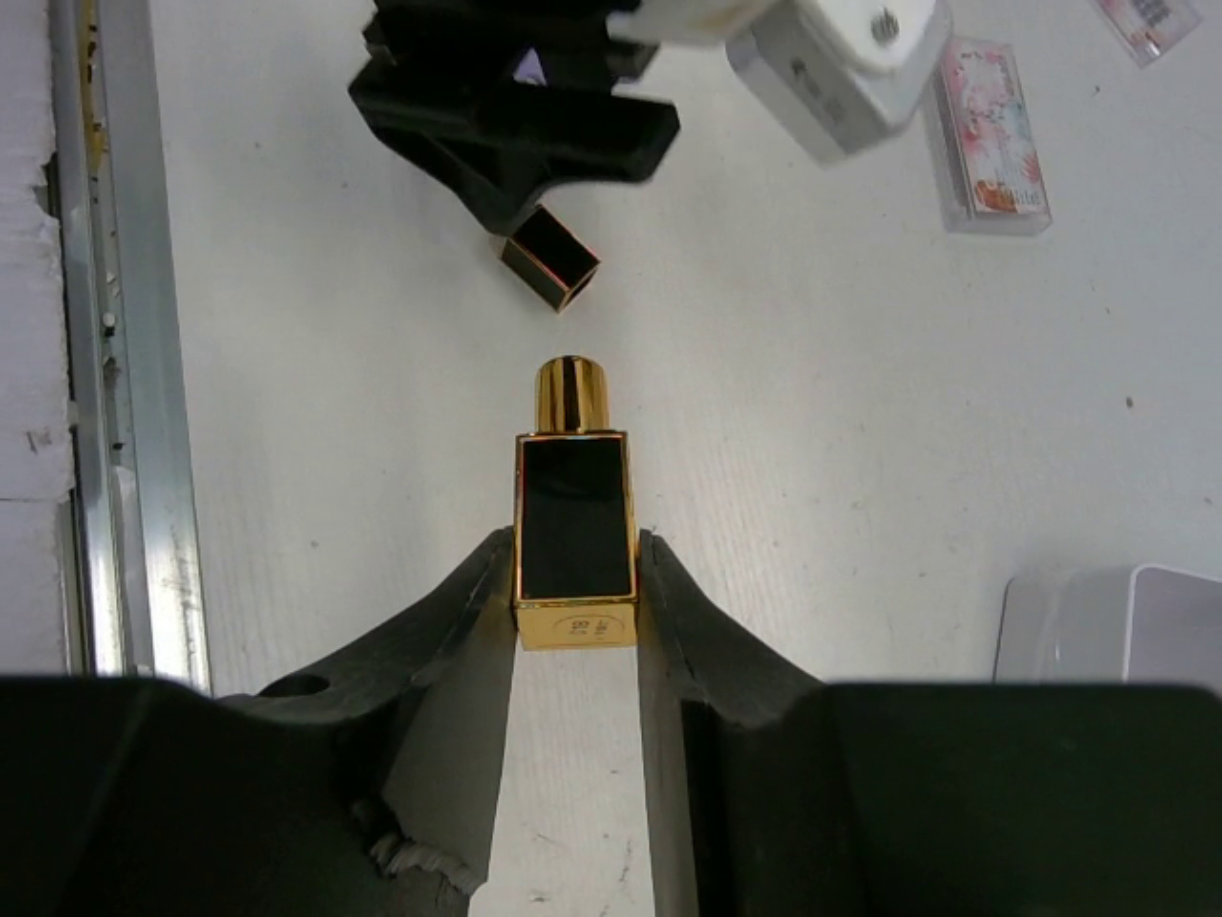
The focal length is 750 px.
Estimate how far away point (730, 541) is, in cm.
33.8
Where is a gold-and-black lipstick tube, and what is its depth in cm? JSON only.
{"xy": [575, 526], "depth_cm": 13.8}
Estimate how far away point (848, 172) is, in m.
0.399
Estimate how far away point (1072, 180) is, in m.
0.446
